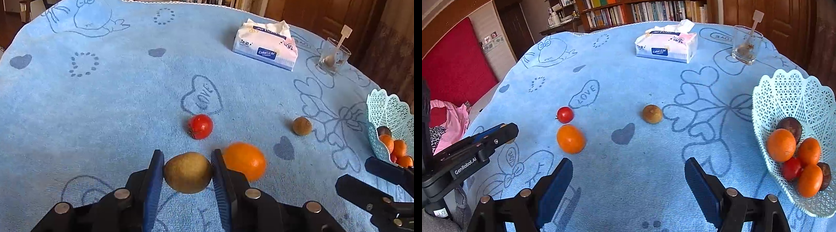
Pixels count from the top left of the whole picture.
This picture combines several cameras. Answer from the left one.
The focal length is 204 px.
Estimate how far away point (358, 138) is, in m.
0.251
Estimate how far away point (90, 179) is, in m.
0.165
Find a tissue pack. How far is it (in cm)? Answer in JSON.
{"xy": [265, 44], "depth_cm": 35.2}
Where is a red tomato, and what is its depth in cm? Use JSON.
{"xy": [200, 126], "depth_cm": 21.1}
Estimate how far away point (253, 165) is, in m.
0.174
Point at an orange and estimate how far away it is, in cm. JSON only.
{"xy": [244, 160], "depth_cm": 17.5}
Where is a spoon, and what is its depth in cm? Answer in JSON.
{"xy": [345, 31], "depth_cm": 38.5}
